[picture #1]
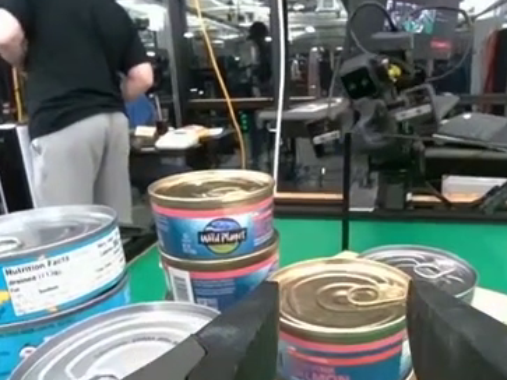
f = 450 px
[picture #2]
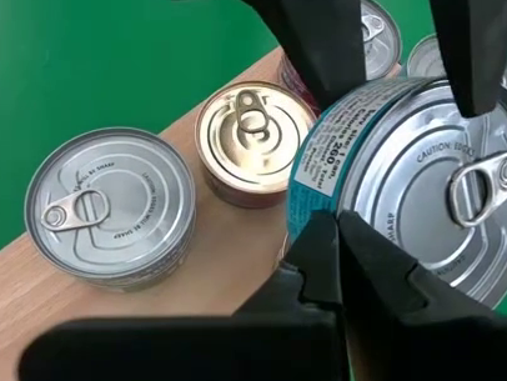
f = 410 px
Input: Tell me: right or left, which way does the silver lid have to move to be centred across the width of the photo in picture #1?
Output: Right.
